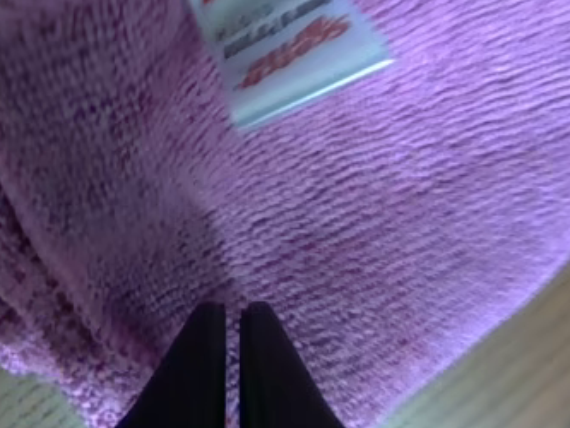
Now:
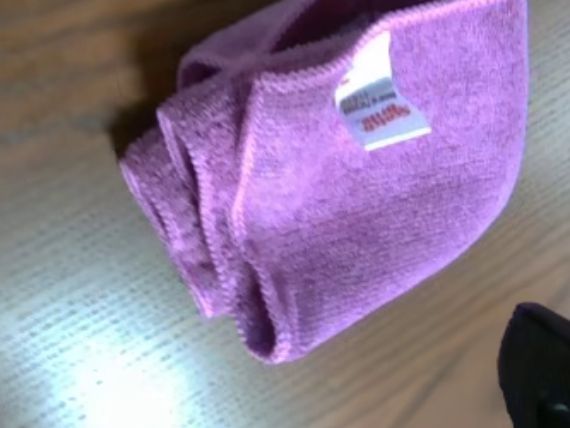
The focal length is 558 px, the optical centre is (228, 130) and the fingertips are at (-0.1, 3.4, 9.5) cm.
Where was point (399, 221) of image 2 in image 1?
[422, 236]
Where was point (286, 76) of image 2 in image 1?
out of view
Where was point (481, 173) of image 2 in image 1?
out of view
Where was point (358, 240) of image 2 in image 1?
[346, 286]
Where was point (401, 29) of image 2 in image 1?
out of view
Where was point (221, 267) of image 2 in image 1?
[86, 387]
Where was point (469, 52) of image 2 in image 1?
out of view
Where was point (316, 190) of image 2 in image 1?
[241, 202]
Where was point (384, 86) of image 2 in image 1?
out of view
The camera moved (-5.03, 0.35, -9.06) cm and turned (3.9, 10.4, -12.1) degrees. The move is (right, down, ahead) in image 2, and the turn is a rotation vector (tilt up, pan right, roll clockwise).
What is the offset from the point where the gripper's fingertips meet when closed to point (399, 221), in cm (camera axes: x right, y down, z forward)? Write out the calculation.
Match in image 1: (422, 236)
Lens distortion: small
With the camera's turn undone = (422, 236) rotated by (-3.9, -10.4, 12.1) degrees = (288, 298)
Shift in x = 288 - 399 = -111 px
Pixels from centre = 288 - 228 = 60 px
Depth = (focal length × move right - pixels from centre × move ahead) / shift = (558 × (-5.03) - 60 × (-9.06)) / (-111) = (-2806.74 - (-543.6)) / (-111) = -2263.14 / (-111) = 20.4 cm
Right of the camera = (x - centre x) × depth / focal length = (399 - 228) × 20.4 / 558 = 6.3 cm
Down from the camera = (y - centre y) × depth / focal length = (221 - 130) × 20.4 / 558 = 3.3 cm
Offset = (right, down, depth) - fingertips = (6.3, 3.3, 20.4) - (-0.1, 3.4, 9.5) = (6.4, -0.1, 10.9) cm
Between the fingers? no
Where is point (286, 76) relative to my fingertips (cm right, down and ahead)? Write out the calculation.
Match in image 1: out of view, so can't triangulate
Depth by eye ≈ 14.8 cm
Right of the camera = (x - centre x) × depth / focal length = (286 - 228) × 14.8 / 558 = 1.5 cm
Down from the camera = (y - centre y) × depth / focal length = (76 - 130) × 14.8 / 558 = -1.4 cm
Offset = (right, down, depth) - fingertips = (1.5, -1.4, 14.8) - (-0.1, 3.4, 9.5) = (1.6, -4.8, 5.3) cm
Between the fingers? no
